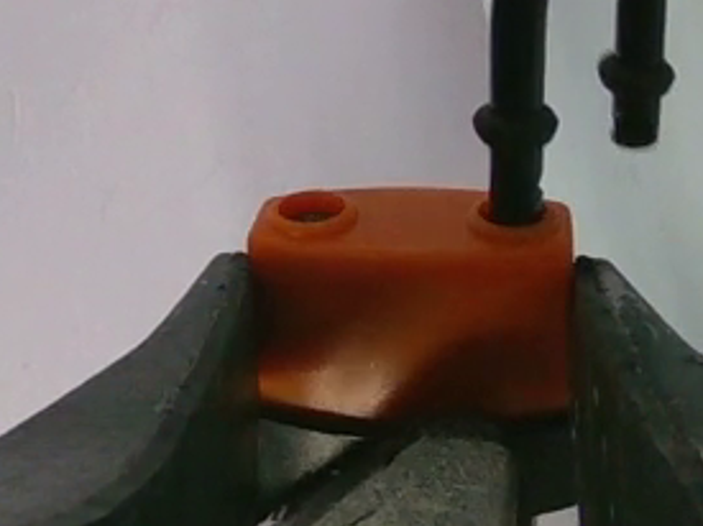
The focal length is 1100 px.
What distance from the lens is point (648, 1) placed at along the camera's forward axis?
13.8 centimetres

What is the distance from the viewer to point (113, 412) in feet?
0.31

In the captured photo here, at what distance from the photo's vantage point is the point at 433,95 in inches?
32.76

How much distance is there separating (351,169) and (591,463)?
0.74 metres

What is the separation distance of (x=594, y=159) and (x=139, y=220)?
0.33 meters

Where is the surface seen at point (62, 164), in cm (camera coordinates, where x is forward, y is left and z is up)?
(77.7, 19.9, 7.0)

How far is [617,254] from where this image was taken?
63.8cm

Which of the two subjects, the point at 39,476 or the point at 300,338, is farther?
the point at 300,338

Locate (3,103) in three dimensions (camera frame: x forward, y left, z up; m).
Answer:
(0.773, 0.240, 0.112)

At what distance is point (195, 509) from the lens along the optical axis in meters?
0.07

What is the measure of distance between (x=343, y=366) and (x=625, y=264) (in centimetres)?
52.0

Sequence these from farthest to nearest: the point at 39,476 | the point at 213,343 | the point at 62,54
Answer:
the point at 62,54
the point at 213,343
the point at 39,476

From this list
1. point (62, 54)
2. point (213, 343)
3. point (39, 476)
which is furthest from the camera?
point (62, 54)

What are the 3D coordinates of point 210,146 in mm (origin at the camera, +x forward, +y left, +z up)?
(798, 100, 85)

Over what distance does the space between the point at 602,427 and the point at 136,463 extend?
36 millimetres

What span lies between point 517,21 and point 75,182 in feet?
2.23

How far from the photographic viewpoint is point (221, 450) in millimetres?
87

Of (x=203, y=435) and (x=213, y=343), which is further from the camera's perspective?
(x=213, y=343)

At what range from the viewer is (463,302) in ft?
0.44

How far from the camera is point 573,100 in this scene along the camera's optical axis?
0.65m

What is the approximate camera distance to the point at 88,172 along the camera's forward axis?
77.9 cm

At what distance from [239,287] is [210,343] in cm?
2.1
